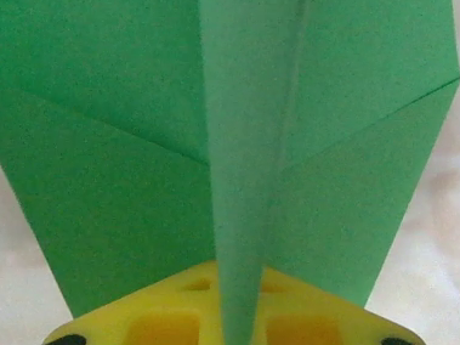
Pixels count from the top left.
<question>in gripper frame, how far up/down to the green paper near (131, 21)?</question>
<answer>49 millimeters up</answer>
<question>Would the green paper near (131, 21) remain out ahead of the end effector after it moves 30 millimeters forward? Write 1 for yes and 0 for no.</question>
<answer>0</answer>
